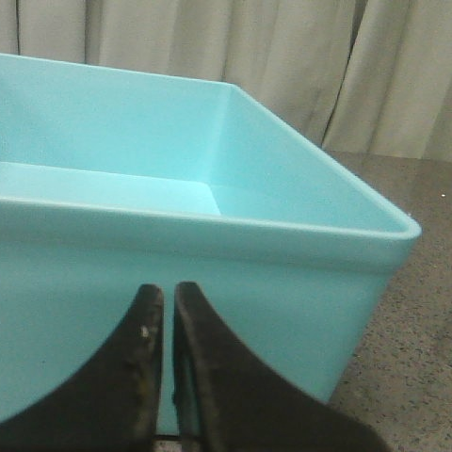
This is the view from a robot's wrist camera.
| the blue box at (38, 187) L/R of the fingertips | left |
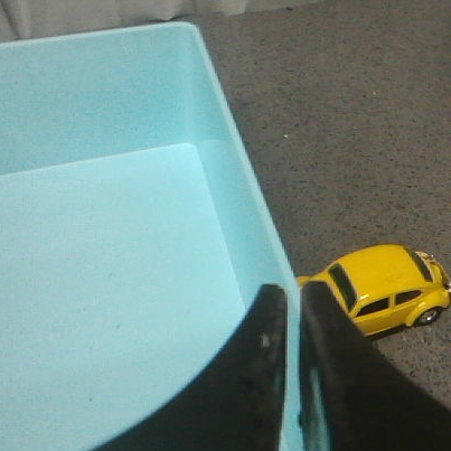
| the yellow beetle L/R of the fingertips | right |
